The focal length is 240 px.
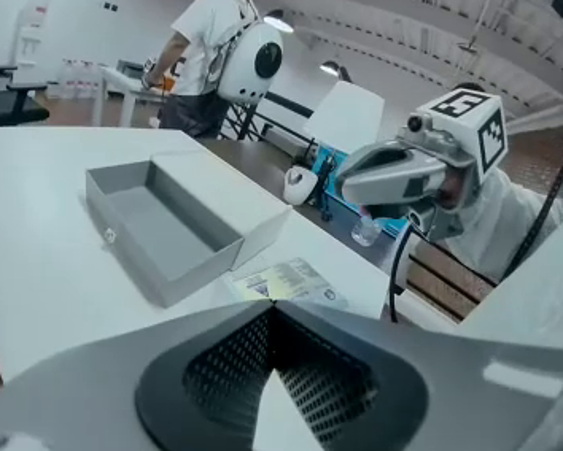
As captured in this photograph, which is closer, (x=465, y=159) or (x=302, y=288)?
(x=465, y=159)

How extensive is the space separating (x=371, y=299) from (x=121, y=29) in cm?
472.2

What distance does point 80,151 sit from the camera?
0.41 metres

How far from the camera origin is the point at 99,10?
2.10 m

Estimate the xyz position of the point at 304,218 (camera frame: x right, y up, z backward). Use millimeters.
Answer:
(60, 18, -620)

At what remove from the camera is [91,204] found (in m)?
0.32

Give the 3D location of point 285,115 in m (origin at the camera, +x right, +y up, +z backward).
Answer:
(0.085, 1.821, -3.693)

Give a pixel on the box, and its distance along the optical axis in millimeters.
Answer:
(166, 224), 368 millimeters

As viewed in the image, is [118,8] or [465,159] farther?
[118,8]

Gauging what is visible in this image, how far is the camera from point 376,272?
549 millimetres

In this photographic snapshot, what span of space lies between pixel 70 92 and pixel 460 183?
4.43 m

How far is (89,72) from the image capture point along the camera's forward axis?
253.0 centimetres

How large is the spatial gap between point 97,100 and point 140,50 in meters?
2.79

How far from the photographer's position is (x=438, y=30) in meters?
2.35

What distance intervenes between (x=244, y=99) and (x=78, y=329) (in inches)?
46.49

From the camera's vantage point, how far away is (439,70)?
3345mm

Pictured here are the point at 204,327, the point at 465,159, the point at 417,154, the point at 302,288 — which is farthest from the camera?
the point at 302,288

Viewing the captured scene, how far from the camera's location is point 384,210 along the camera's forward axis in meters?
0.26
